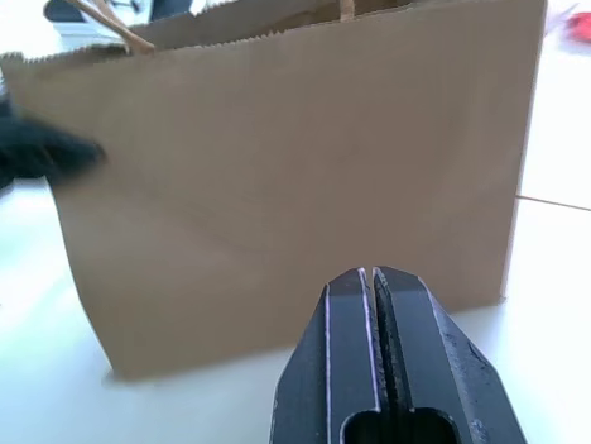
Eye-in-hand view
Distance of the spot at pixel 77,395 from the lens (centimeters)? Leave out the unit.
25.4
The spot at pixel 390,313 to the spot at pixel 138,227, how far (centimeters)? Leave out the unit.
15.5
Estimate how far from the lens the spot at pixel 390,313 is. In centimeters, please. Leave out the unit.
7.4
